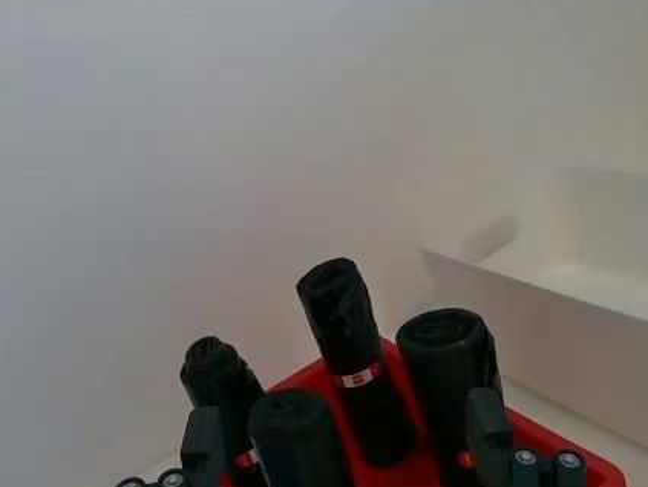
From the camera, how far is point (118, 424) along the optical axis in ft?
1.72

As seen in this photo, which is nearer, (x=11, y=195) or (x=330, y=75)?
(x=11, y=195)

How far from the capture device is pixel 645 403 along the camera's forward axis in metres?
0.38

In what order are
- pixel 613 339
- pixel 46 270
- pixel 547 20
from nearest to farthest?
1. pixel 613 339
2. pixel 46 270
3. pixel 547 20

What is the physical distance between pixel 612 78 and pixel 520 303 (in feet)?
1.41

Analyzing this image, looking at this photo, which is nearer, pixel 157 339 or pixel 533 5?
pixel 157 339

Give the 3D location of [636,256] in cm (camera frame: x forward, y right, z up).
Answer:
(56.4, 29.2, -1.2)

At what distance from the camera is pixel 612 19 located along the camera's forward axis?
0.70 metres

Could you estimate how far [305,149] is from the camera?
55.0 cm

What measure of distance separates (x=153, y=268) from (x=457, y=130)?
33.8 centimetres

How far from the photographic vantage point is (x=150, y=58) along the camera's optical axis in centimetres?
46.8

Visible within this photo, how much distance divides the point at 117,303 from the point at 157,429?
126 millimetres

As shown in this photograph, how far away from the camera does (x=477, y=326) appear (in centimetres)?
31.2

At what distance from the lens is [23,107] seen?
0.43 meters

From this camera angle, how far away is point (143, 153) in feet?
1.58

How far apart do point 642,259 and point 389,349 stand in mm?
266

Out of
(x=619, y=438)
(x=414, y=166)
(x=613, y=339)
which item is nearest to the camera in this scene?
(x=613, y=339)

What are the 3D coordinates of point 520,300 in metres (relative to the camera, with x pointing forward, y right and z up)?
(0.441, 0.142, -0.042)

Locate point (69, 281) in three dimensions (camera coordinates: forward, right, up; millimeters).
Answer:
(476, -201, -29)

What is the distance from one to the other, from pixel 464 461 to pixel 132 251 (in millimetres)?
307

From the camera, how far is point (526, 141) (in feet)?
2.23

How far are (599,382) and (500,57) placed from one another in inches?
14.50
